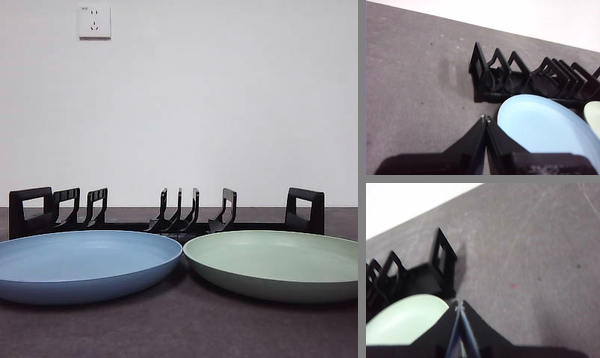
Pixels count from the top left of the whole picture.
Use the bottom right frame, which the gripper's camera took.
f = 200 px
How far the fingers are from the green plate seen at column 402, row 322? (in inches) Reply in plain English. About 9.0 inches from the green plate seen at column 402, row 322.
